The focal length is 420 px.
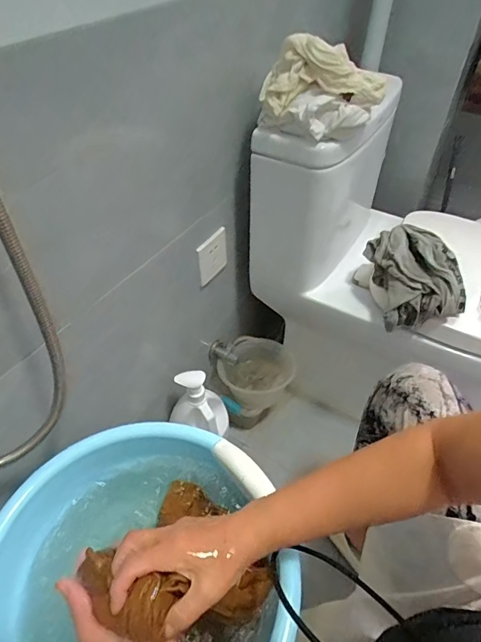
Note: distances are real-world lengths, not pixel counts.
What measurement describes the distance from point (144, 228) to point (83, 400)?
43.4 cm

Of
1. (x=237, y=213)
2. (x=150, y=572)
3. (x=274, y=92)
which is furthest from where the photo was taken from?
(x=237, y=213)

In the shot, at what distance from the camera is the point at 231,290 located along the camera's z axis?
942 mm

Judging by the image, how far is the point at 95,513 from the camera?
552 millimetres

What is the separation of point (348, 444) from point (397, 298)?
19.80 inches

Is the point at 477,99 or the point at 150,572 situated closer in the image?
the point at 150,572

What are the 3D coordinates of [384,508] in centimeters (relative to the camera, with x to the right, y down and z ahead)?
(13.3, 17.3, 38.7)

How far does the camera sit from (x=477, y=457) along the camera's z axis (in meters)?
0.352

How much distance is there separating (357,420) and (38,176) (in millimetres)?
931

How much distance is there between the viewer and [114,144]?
79.5 centimetres

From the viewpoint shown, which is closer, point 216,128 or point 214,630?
point 214,630

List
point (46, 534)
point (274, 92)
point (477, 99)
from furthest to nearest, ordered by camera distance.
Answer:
point (477, 99)
point (274, 92)
point (46, 534)

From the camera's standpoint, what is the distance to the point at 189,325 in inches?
39.58

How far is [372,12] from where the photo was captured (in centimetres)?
87.8

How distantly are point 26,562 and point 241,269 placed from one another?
617 mm

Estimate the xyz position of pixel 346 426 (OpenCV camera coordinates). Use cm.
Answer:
(27.4, 27.3, 109.0)

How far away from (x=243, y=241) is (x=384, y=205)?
2.690 feet

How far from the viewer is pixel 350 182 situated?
3.728 ft

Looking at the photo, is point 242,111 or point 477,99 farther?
point 477,99

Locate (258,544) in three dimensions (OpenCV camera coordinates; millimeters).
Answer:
(17, 208, 391)

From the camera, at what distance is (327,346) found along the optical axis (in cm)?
101.4

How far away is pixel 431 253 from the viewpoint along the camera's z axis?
72.2 cm

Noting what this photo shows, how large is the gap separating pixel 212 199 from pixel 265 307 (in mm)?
283
